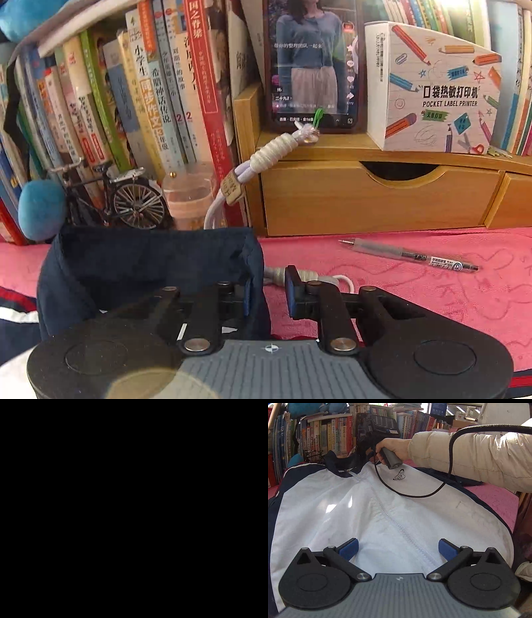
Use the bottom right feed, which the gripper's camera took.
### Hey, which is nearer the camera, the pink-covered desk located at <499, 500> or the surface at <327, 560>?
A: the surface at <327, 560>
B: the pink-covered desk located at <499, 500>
A

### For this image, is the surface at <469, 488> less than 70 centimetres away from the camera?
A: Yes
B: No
A

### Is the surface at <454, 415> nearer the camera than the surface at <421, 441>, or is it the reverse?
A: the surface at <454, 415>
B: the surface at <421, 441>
B

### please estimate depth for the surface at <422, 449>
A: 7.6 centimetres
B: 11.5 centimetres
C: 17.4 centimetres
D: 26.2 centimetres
D

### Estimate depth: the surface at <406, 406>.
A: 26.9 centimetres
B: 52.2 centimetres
B

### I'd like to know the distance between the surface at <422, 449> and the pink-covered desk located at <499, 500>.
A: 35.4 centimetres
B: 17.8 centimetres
A

